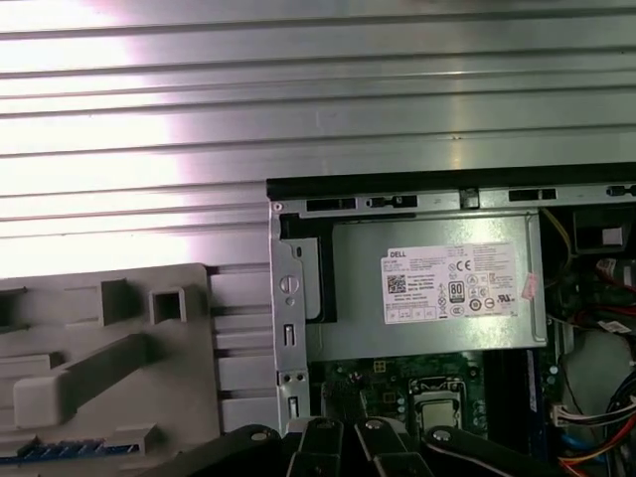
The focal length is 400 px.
I need to know which is nearer the camera, point <352, 345> or the grey moulded plastic holder at pixel <189, 329>.
Answer: point <352, 345>
Can you tell how far point <290, 127> is from the camera in centimeters?
Answer: 38.0
Along the viewing direction, how far away is point <437, 273> in centimeters?
Answer: 22.3
Point <562, 442> nearer to the lens than point <471, 282>? (Y/N)
Answer: N.
Which lies at the greater depth: point <69, 322> or point <461, 174>?
Answer: point <69, 322>
Please determine how far apart point <461, 174> and the grey moulded plastic holder at pixel <189, 329> are. Use centimeters.
Answer: 27.7
